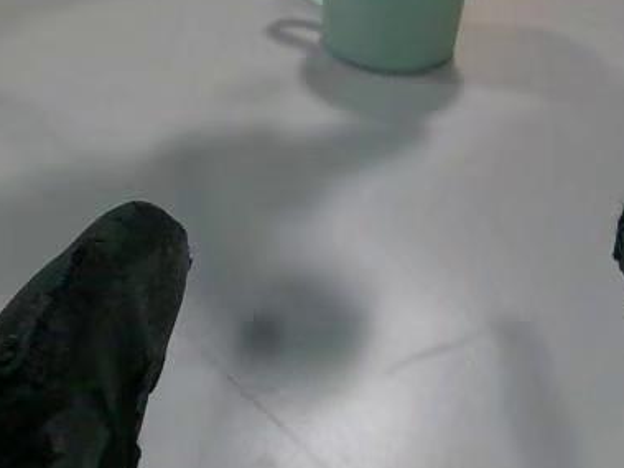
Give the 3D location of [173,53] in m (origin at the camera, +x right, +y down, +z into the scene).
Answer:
(-0.076, -0.100, 0.367)

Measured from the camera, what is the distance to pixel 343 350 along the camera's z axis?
0.230 meters

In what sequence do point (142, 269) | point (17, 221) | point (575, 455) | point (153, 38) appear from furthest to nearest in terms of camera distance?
point (153, 38), point (17, 221), point (575, 455), point (142, 269)

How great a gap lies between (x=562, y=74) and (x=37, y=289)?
34.7 centimetres

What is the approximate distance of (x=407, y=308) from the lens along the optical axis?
9.53 inches

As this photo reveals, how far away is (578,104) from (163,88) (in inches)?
8.56

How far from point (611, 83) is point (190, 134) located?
234 mm

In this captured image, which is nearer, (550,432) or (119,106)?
(550,432)

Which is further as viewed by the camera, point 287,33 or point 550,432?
point 287,33

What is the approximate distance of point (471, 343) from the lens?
0.231m

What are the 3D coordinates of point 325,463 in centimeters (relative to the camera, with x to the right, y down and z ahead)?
(0.4, 6.7, 20.3)

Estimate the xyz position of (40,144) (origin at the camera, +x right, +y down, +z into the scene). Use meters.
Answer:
(-0.122, -0.041, 0.308)

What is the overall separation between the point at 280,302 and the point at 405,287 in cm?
4.7

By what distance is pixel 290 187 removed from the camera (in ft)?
0.953

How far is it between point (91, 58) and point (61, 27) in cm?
4.3

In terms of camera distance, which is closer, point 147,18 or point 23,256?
point 23,256

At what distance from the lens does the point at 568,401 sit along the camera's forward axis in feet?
0.702

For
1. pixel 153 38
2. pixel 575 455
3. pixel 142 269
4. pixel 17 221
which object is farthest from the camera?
pixel 153 38

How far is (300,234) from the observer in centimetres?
26.9

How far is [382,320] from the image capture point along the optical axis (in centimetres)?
23.8

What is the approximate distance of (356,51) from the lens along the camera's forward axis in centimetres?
36.3

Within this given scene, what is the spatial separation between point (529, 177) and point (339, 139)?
3.52 inches

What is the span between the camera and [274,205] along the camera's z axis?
0.923ft
